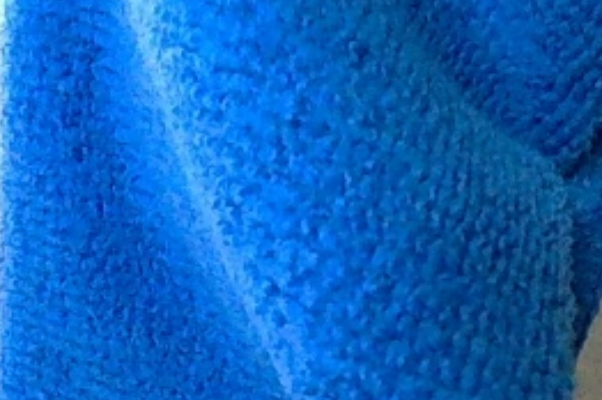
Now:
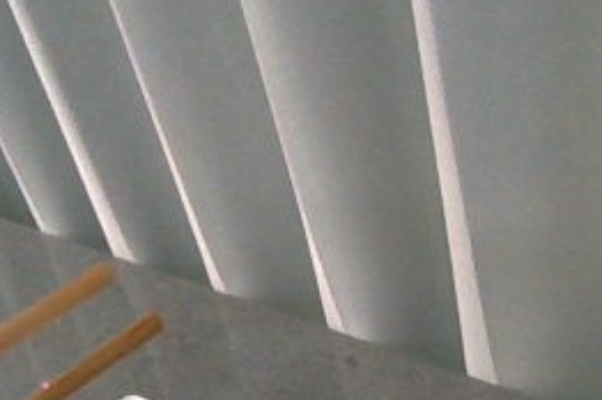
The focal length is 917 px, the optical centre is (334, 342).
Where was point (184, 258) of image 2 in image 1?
hidden
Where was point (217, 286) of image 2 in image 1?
hidden
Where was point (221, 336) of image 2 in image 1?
hidden
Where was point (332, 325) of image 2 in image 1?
hidden
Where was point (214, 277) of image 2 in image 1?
hidden
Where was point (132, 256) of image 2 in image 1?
hidden
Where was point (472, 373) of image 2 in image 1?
out of view
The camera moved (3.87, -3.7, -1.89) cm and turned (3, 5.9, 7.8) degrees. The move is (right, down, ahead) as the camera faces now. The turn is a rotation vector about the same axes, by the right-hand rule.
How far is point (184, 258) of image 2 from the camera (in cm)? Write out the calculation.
Same point in image 1: hidden, so can't triangulate
Depth by eye ≈ 91.1 cm
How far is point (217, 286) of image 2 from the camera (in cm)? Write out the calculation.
Same point in image 1: hidden, so can't triangulate
Depth by eye ≈ 87.1 cm
